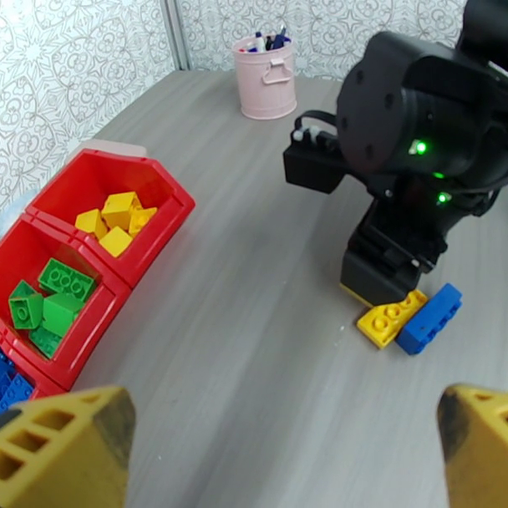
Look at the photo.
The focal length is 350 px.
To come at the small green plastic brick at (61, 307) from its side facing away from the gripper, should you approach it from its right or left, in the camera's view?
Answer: Left
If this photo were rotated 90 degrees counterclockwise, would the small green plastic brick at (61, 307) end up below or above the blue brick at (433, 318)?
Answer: Below
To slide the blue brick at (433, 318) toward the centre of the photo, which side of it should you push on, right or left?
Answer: Right
